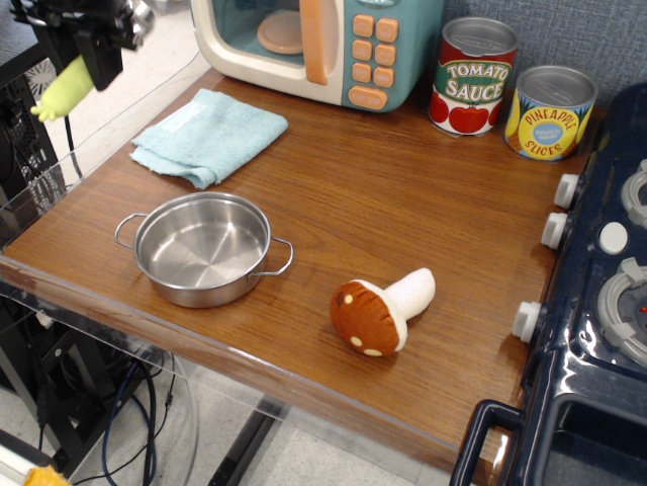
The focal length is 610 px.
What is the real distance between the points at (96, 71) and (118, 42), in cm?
3.2
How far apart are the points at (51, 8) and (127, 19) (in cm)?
5.0
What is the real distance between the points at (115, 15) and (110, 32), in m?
0.021
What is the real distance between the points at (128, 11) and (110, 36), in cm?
2.7
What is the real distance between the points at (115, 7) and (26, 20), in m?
0.082
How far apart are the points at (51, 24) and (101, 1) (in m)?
0.046
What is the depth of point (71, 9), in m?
0.395
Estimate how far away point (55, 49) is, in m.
0.429
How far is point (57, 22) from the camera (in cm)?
42.0
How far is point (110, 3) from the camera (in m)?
0.398
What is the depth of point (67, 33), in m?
0.425
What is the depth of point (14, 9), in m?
0.427
